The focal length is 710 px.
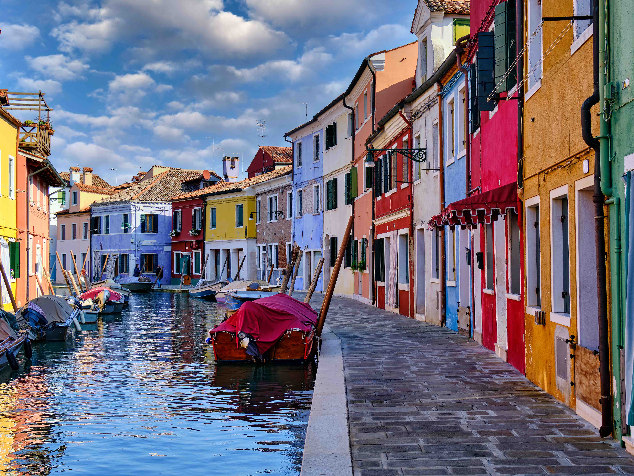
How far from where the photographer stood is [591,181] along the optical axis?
6.70 meters

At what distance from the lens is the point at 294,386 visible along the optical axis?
11.1 metres

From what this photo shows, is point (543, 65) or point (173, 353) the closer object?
point (543, 65)

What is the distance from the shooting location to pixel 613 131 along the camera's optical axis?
242 inches

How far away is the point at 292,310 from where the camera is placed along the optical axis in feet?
44.4

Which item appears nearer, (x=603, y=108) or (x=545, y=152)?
(x=603, y=108)

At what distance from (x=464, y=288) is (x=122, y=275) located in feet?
115

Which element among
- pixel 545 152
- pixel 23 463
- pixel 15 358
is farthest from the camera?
pixel 15 358

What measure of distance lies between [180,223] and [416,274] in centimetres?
3598

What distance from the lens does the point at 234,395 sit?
10.4 metres

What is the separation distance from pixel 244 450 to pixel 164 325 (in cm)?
1573

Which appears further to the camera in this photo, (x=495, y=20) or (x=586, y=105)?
(x=495, y=20)

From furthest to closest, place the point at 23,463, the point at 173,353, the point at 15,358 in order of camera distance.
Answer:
the point at 173,353 → the point at 15,358 → the point at 23,463

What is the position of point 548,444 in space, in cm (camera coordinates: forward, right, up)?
(619, 201, -179)

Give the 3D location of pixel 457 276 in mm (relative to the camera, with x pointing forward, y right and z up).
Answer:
(15924, 3153, -853)

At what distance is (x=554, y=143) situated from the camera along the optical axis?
806 cm

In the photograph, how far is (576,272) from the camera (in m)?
7.24

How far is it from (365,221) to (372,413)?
20.2m

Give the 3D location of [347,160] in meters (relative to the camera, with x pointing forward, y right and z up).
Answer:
(31.52, 1.34, 3.42)

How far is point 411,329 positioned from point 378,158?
30.9 feet

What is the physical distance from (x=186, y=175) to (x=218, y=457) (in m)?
54.5

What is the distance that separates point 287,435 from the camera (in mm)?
7890

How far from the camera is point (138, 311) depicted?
28863 mm
